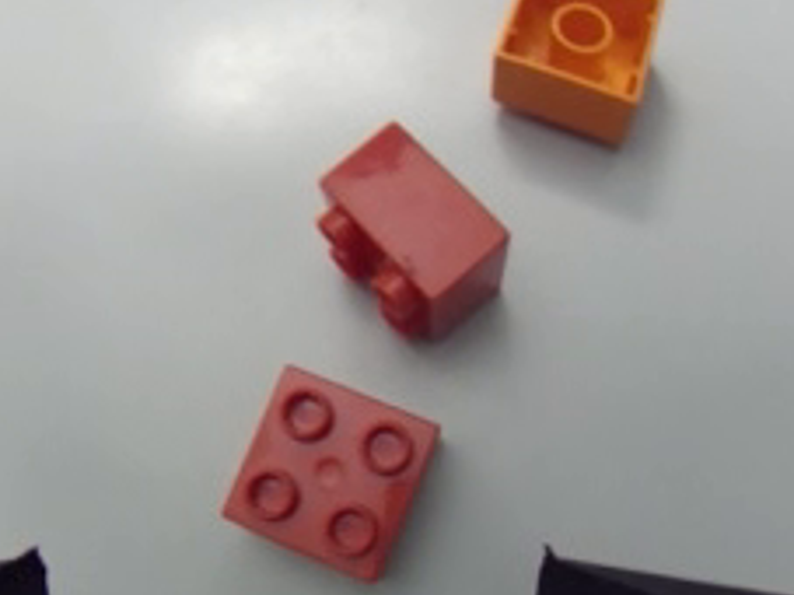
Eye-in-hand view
Suppose a coordinate system puts the red brick at column 330, row 467 at a higher x than the orange brick at column 578, row 43. Toward which image side, left or right, does x increase?
[A] right [B] left
=> [B] left
If the robot exchanged the positions of the orange brick at column 578, row 43 and the red brick at column 330, row 467, would the orange brick at column 578, row 43 appear on the left or right of the red brick at column 330, row 467?
[A] left [B] right
=> [A] left
Sweeping upward from the bottom border of the picture, would the red brick at column 330, row 467 be reached before the orange brick at column 578, row 43?
[A] no [B] yes
=> [B] yes
